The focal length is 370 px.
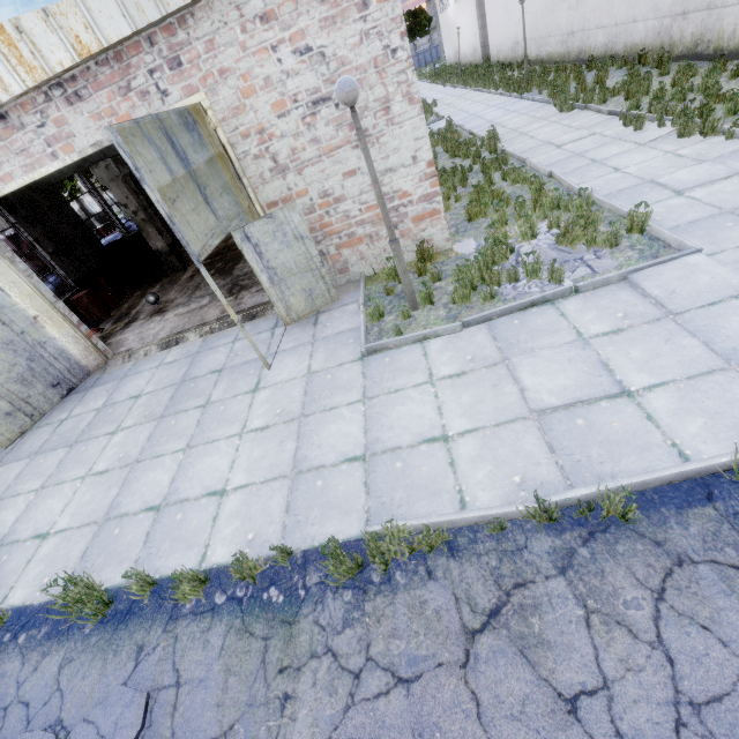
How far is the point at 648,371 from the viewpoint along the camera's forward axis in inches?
161

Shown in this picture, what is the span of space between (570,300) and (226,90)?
21.5 ft

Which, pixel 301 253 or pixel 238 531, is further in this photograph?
pixel 301 253

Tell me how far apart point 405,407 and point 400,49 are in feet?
18.9

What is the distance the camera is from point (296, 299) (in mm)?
7277

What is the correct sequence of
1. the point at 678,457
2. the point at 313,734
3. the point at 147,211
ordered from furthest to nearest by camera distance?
the point at 147,211, the point at 678,457, the point at 313,734

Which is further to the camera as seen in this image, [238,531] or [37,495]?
[37,495]

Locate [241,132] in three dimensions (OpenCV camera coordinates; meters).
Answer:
(-2.28, -4.23, 6.59)

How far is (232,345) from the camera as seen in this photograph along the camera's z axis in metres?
8.05

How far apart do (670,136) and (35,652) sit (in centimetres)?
1421

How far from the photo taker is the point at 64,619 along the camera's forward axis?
425cm

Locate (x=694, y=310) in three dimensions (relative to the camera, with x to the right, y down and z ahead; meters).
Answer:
(3.96, -0.72, 4.50)

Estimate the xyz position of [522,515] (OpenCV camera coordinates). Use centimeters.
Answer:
(139, 132, 335)

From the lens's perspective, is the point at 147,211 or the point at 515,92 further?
the point at 515,92

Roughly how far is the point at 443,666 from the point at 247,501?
2.86 m

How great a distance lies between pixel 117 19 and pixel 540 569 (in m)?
8.88

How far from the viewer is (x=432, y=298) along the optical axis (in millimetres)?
6418

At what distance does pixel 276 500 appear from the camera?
14.7ft

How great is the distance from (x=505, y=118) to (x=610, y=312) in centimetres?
1427

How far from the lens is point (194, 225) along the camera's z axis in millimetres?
5418

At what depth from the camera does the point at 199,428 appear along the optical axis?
6.16 m

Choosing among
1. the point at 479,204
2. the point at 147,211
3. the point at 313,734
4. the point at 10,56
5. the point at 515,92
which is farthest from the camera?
the point at 515,92

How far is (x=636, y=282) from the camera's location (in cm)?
510
